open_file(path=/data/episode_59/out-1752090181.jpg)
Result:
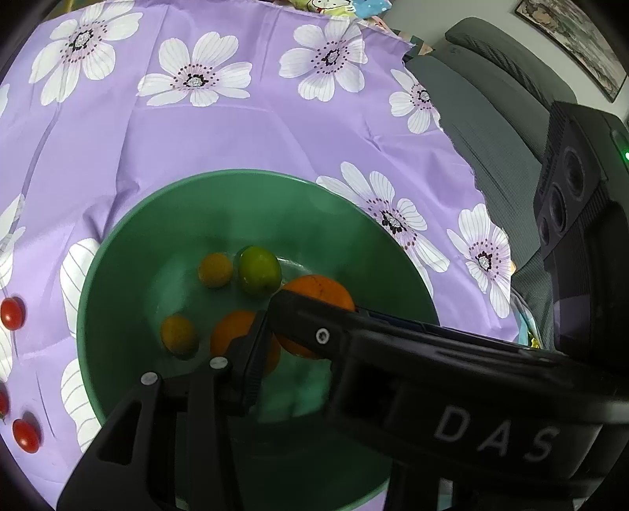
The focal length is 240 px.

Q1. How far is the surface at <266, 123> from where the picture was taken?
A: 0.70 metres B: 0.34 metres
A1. B

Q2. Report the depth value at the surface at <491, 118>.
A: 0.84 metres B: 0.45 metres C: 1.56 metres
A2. B

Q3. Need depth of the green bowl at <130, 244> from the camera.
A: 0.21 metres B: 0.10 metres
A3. B

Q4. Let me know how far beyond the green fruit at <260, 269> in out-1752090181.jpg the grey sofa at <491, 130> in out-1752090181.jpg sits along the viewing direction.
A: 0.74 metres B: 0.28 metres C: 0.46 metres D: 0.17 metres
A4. B

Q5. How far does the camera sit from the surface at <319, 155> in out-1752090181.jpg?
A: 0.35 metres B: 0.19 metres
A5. A

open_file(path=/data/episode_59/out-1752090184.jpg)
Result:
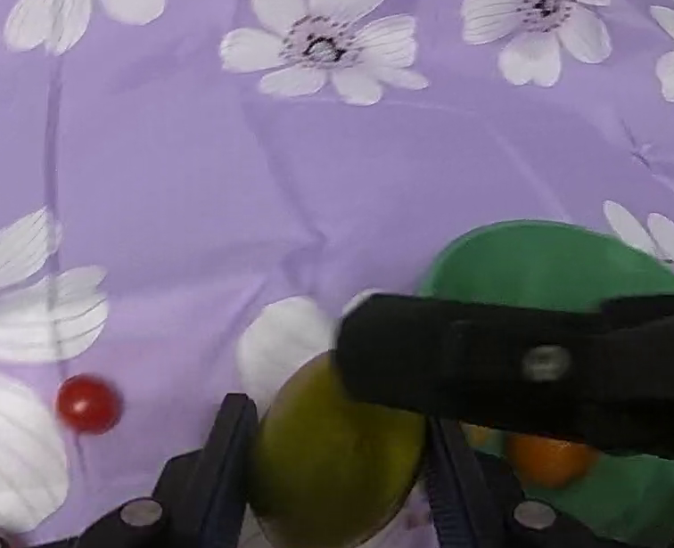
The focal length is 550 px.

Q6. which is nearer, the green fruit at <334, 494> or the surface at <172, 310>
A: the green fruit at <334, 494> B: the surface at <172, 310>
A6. A

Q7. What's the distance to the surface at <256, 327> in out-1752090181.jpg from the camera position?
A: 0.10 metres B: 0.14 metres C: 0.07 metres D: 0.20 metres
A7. A

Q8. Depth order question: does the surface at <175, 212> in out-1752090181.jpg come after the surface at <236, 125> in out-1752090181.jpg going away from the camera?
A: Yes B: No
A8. B

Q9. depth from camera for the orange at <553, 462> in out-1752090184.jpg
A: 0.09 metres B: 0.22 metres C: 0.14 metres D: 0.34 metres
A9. B

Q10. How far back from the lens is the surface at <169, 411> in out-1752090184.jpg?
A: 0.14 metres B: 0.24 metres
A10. B

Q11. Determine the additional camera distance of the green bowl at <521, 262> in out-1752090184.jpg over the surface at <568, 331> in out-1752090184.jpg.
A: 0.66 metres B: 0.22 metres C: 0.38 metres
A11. B

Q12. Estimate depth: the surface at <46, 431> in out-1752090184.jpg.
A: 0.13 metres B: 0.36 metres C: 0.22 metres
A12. C

